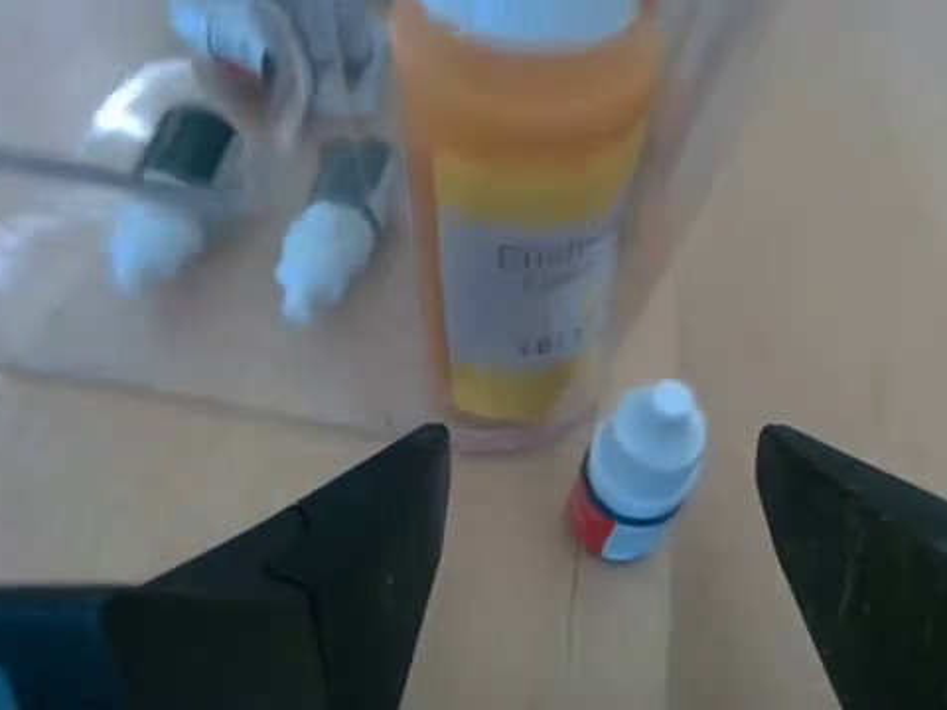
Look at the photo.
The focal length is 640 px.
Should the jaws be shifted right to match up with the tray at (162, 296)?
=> No.
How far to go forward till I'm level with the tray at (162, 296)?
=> 4.9 centimetres.
